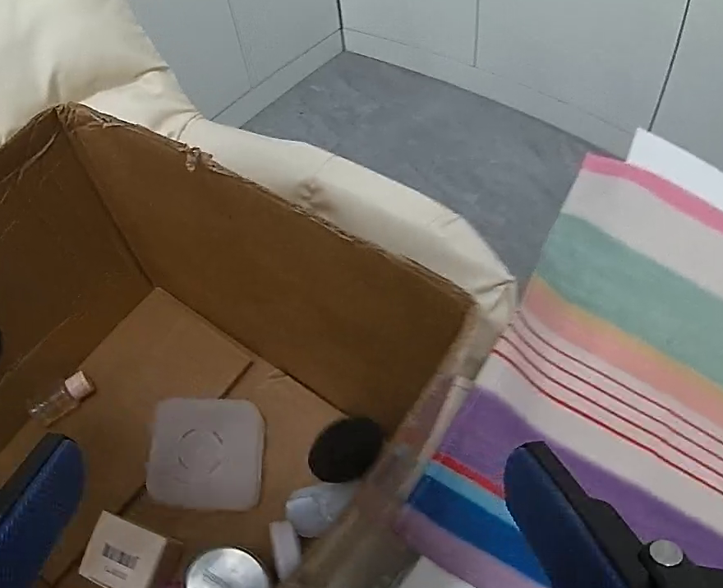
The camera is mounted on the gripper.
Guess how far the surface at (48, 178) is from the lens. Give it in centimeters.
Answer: 30.1 centimeters
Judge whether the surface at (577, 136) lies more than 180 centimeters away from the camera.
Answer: No
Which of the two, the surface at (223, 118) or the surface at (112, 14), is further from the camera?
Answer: The surface at (223, 118)
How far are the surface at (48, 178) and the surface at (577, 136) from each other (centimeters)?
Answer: 119.1 centimeters
